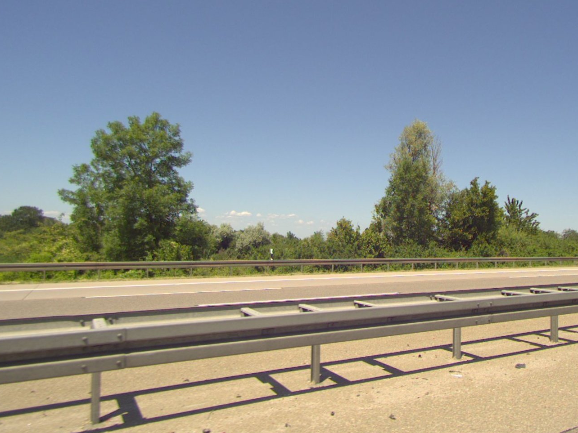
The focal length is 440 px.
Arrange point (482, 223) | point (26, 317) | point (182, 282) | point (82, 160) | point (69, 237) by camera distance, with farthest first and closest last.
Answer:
point (482, 223) → point (82, 160) → point (69, 237) → point (182, 282) → point (26, 317)

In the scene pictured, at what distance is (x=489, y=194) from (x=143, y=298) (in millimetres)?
30131

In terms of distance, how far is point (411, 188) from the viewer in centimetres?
3198

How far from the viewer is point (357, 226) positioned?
102 feet

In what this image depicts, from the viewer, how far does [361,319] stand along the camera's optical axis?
14.2 feet

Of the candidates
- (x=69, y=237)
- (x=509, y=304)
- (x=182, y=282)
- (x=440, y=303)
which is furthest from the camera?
(x=69, y=237)

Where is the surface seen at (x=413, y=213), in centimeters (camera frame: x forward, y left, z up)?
(3161, -913, 21)

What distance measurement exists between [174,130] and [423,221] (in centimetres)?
1935

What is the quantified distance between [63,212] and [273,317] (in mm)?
29324

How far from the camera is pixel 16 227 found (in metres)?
27.5

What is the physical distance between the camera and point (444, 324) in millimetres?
4763

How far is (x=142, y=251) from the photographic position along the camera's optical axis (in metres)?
27.0

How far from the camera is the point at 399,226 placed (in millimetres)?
32231

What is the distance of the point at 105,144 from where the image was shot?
88.7 ft

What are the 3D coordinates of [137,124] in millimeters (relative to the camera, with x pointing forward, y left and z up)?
(28384, 9075, 5384)

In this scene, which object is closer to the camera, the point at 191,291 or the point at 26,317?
the point at 26,317

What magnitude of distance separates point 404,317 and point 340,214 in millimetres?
27542

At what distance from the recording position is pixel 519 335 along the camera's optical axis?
632cm

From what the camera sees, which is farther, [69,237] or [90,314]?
[69,237]

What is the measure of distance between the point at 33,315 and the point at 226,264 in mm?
17768

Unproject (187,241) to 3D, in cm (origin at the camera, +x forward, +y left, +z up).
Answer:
(3009, 654, -159)

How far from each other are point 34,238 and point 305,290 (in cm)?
2250
